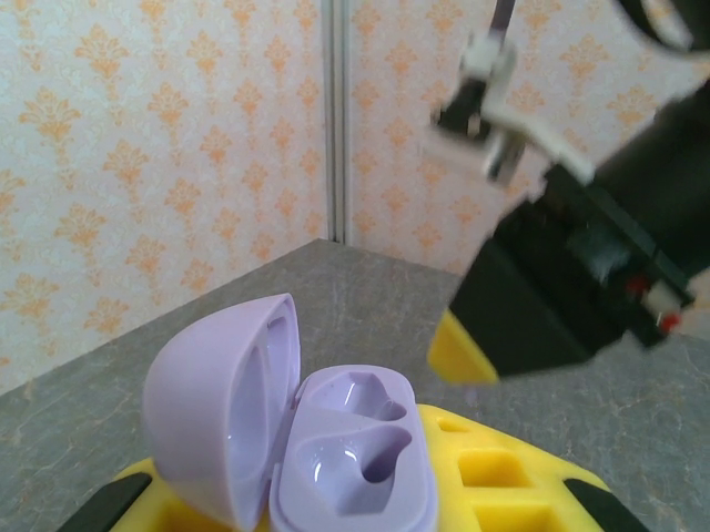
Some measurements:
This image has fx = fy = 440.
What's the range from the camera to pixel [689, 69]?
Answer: 540 mm
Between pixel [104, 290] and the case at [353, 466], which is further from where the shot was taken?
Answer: pixel [104, 290]
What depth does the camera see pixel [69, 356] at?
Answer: 537 mm
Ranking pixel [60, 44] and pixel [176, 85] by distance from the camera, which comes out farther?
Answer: pixel [176, 85]
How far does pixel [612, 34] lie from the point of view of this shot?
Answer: 570 mm
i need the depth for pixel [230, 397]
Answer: 50 mm
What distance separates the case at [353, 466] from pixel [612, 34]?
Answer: 700 mm
